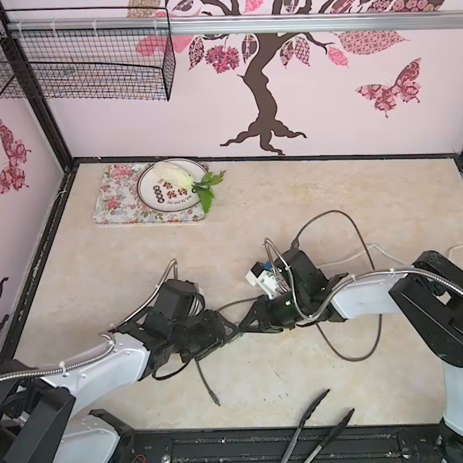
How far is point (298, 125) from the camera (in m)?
1.215
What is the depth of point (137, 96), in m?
0.893
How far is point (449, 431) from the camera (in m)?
0.665
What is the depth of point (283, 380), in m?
0.842
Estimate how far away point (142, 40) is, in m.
0.945
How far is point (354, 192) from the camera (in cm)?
116.0
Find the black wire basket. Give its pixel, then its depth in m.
(79, 47), 0.949 m
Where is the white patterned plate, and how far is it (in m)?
(167, 185), 1.162 m
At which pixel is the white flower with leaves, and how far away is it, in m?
(178, 172), 1.126 m
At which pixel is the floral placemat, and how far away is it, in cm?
(118, 201), 113.3 cm
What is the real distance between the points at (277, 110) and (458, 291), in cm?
78.3
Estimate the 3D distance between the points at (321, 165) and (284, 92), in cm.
23.4
